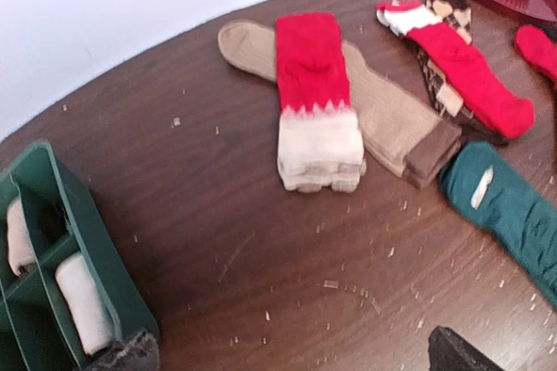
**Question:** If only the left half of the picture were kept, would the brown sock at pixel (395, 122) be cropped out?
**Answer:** Yes.

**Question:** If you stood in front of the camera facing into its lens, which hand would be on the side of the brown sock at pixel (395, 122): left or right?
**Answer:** Left.

